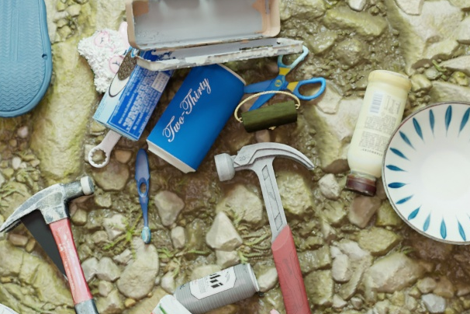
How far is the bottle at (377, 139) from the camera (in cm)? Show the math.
Edges: (392, 71), (358, 193)
Physical span ≈ 16.6 cm
Span in the image = √((392 − 358)² + (193 − 71)²) = 127 px
Focal length ≈ 710 px
Depth = focal length × physical span / span in the image = 710 × 16.6 / 127 = 92.8 cm
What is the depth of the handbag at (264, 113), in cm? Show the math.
Edges: (232, 114), (300, 103)
Physical span ≈ 8.6 cm
Span in the image = √((300 − 232)² + (114 − 103)²) = 69 px
Depth = focal length × physical span / span in the image = 710 × 8.6 / 69 = 88.5 cm
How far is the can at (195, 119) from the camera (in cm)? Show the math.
Edges: (227, 67), (166, 162)
Physical span ≈ 15.2 cm
Span in the image = √((227 − 166)² + (162 − 67)²) = 113 px
Depth = focal length × physical span / span in the image = 710 × 15.2 / 113 = 95.5 cm
